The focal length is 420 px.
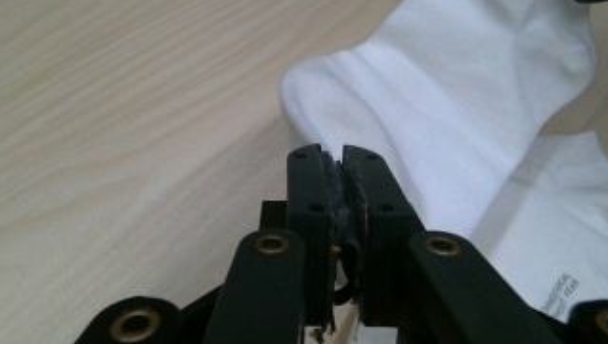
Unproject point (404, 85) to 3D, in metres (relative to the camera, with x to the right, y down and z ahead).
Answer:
(0.039, -0.034, 0.163)

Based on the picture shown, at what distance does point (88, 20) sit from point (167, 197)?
12.6 cm

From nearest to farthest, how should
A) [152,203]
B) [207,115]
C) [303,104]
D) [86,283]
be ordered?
[303,104], [86,283], [152,203], [207,115]

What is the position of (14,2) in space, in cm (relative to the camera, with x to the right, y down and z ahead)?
(-16.5, -9.7, 22.9)

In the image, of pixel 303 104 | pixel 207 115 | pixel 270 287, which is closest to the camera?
pixel 270 287

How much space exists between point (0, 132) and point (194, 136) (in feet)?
0.287

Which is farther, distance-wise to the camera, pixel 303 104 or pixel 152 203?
pixel 152 203

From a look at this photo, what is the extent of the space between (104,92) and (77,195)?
0.058 meters

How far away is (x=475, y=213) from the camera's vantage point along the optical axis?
135 millimetres

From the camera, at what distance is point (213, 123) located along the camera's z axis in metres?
0.204

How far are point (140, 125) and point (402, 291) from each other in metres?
0.161

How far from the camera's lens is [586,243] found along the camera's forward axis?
7.69 inches

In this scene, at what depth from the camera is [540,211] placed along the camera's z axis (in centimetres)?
20.2

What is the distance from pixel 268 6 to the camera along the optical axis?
255 mm

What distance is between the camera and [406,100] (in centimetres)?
16.0

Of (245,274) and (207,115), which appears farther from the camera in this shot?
(207,115)

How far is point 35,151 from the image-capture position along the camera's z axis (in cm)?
18.4

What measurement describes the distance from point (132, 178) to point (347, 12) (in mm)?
166

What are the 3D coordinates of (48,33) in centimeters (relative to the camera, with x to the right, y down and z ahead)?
(-14.0, -7.6, 22.1)

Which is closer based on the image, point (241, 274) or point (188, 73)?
point (241, 274)

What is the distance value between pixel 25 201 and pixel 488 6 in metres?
0.209

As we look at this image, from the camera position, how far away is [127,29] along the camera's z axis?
0.753 ft

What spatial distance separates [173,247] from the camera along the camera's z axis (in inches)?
6.71
